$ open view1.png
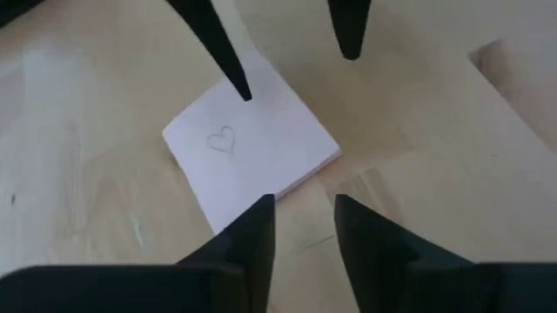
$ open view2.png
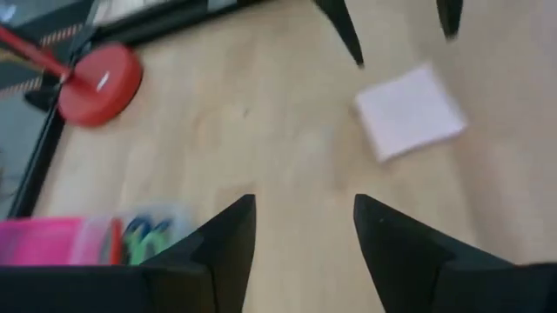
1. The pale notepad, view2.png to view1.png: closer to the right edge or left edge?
left edge
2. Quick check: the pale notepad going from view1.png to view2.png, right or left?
right
